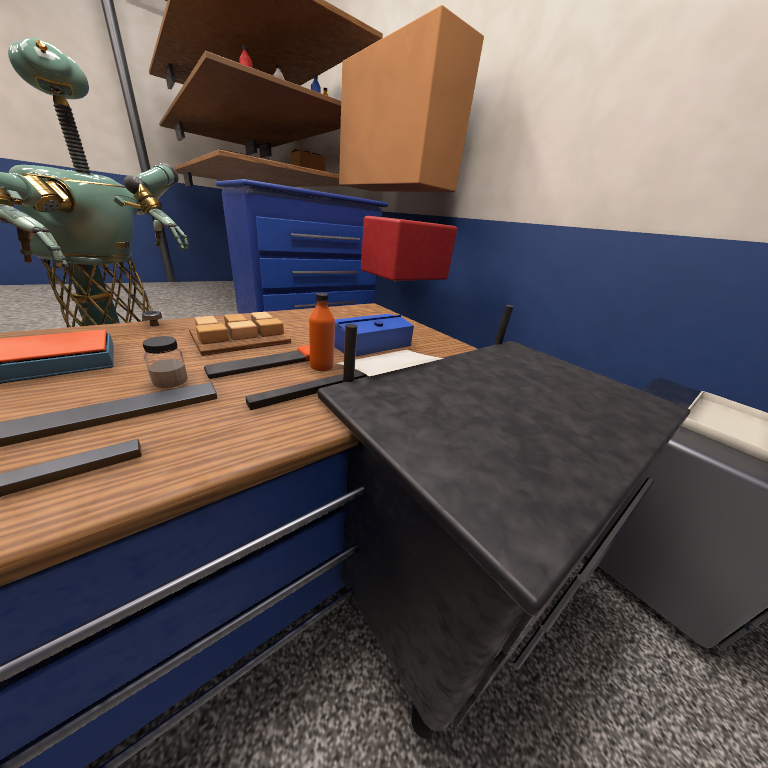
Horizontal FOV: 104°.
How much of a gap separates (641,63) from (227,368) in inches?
93.58

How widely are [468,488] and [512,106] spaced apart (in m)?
2.571

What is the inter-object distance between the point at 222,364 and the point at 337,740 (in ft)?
3.556

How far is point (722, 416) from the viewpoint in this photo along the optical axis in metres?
1.171

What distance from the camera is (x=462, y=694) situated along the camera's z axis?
23.35 inches

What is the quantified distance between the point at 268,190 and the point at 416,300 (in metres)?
1.683

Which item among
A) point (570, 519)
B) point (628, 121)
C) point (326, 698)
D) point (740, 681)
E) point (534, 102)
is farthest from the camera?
point (534, 102)

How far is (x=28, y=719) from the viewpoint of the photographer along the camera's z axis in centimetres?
51.6

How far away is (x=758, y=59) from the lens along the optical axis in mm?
1209

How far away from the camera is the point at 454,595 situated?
1.673 ft

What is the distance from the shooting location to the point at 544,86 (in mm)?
1796

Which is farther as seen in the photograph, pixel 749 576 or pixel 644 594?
pixel 644 594

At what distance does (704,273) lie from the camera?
1.447 meters

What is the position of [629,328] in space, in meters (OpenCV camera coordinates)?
(1.421, -0.321, 1.722)

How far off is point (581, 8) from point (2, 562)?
296.7 centimetres

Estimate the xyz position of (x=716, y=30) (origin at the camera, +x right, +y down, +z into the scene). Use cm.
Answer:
(142.2, -151.2, 127.3)

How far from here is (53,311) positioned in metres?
3.326

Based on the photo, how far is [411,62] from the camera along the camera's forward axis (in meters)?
1.801

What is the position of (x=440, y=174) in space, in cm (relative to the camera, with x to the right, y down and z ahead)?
(38.6, -142.9, 203.0)

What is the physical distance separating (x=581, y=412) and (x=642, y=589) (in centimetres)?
95.8

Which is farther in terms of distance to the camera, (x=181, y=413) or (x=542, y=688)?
(x=542, y=688)

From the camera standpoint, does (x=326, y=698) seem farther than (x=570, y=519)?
Yes

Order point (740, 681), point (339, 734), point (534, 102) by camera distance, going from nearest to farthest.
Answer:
point (339, 734), point (740, 681), point (534, 102)
